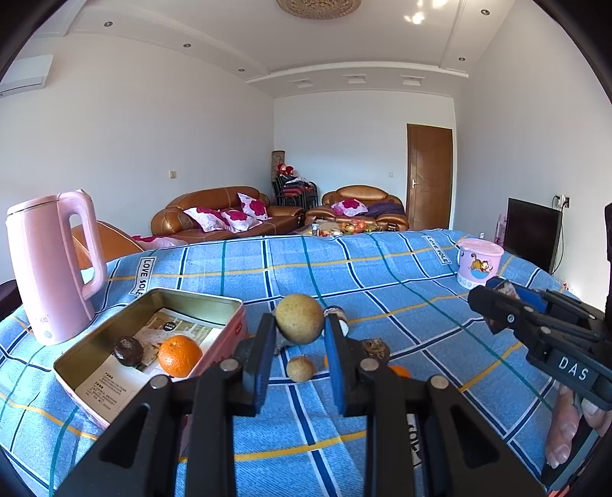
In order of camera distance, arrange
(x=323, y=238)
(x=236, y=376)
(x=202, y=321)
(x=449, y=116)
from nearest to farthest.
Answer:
(x=236, y=376)
(x=202, y=321)
(x=323, y=238)
(x=449, y=116)

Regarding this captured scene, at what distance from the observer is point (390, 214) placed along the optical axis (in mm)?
3171

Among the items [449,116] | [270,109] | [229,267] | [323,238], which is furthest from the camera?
[270,109]

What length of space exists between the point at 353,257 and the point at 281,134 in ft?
14.896

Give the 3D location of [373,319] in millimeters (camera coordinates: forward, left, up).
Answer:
(299, -99, -78)

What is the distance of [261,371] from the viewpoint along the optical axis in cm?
7.6

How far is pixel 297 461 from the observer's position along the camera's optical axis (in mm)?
121

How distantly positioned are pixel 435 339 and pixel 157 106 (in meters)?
3.022

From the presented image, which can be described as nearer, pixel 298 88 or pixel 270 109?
pixel 298 88

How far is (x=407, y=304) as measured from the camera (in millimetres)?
324

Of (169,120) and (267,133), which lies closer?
(169,120)

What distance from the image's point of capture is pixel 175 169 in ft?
7.671

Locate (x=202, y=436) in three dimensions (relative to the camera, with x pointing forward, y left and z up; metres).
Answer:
(0.045, 0.025, -0.046)

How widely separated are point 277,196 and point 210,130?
172.2 cm

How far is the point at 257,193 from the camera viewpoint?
3.476 metres

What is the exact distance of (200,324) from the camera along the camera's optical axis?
0.925 feet

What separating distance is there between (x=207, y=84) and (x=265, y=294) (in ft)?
11.448

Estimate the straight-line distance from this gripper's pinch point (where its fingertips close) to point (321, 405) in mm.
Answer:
100

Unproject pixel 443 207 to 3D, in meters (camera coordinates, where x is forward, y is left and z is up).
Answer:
(3.616, -2.635, 0.991)

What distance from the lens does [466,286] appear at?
36.9 centimetres

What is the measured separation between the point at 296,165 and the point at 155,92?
2.971 meters

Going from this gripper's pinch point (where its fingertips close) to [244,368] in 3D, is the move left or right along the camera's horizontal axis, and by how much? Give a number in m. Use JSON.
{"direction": "left", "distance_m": 0.019}

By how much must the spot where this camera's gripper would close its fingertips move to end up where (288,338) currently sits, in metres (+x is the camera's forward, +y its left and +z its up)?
(-0.019, 0.005, -0.003)

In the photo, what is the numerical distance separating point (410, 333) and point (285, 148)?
15.163 feet

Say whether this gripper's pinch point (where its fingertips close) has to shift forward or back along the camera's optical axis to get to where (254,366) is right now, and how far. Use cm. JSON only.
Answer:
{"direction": "back", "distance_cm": 5.4}

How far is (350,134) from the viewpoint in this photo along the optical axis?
148.64 inches

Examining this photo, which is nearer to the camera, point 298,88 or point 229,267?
point 229,267
